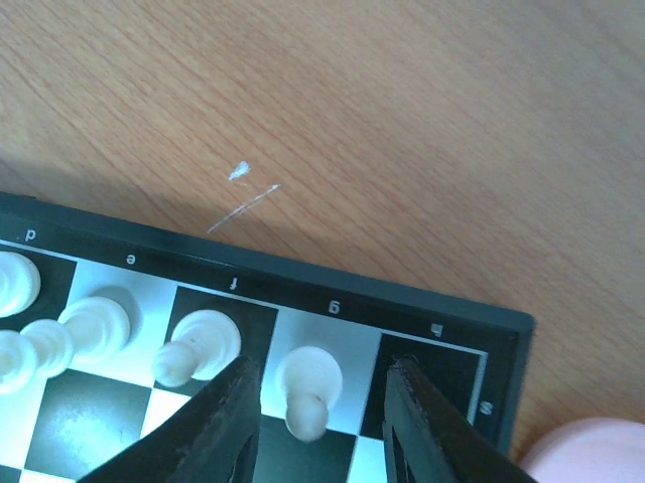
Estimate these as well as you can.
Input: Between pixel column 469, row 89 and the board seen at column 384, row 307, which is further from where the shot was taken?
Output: pixel column 469, row 89
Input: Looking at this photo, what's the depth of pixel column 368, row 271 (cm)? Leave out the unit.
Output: 13.6
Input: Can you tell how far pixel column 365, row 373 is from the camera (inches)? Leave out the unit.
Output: 4.6
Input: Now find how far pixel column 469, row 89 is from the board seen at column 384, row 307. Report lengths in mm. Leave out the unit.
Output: 84
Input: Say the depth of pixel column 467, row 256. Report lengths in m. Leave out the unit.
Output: 0.137
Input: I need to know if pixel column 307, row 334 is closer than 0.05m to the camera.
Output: No.
